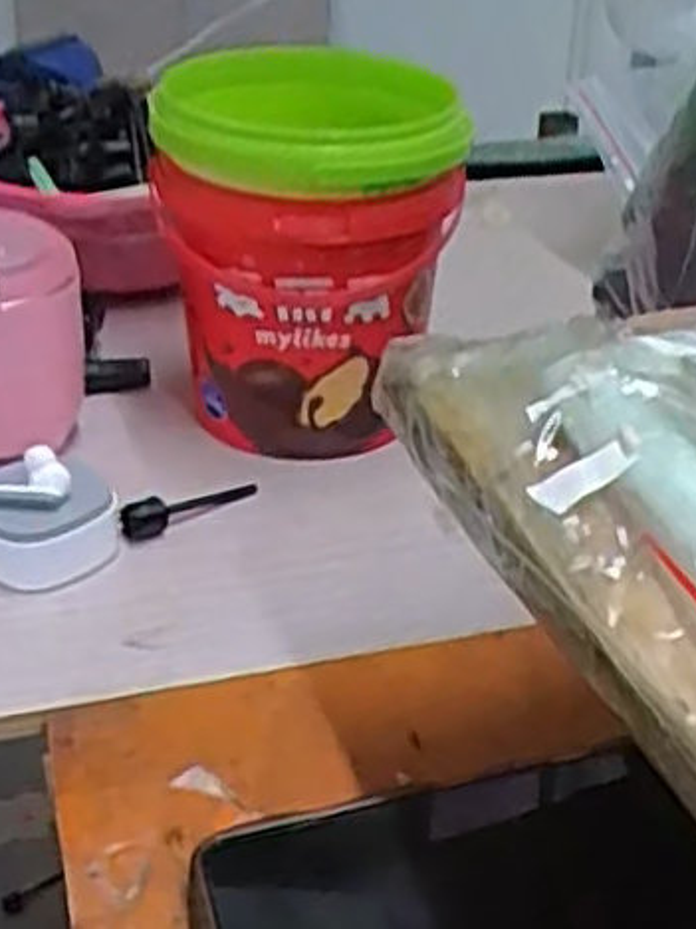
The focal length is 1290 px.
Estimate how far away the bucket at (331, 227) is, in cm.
60.8
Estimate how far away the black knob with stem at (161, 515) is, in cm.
54.7
